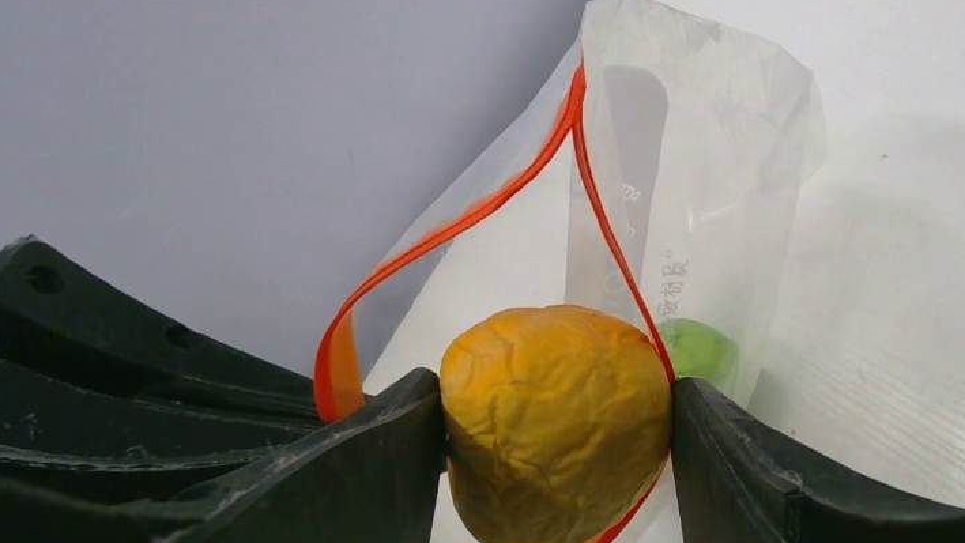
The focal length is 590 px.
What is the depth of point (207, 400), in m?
0.16
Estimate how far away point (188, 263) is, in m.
0.54
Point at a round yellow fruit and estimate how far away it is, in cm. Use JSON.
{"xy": [554, 385], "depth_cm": 12.0}
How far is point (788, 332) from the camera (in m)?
0.35
